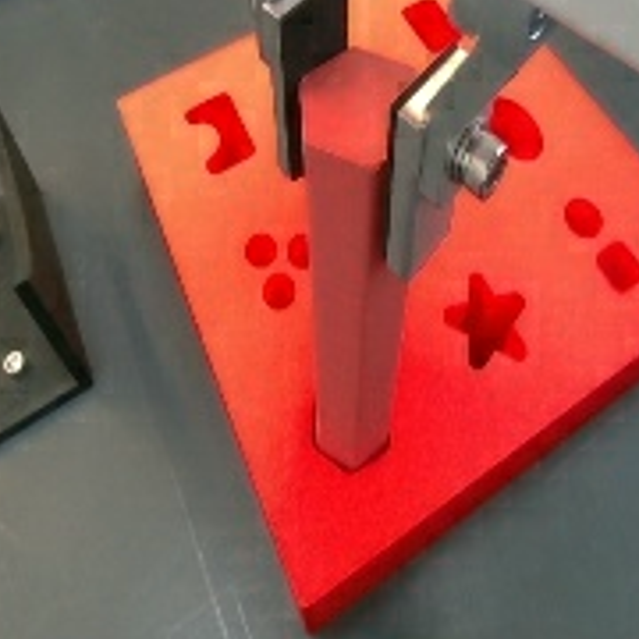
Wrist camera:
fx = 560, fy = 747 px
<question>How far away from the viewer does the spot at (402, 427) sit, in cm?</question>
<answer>~22.3 cm</answer>
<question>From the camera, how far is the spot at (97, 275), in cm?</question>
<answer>~31.7 cm</answer>
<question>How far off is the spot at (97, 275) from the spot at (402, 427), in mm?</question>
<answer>~193 mm</answer>
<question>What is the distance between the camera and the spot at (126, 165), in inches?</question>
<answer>~13.8 in</answer>
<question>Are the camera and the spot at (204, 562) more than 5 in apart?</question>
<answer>yep</answer>
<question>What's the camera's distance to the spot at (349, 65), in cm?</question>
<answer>~13.8 cm</answer>
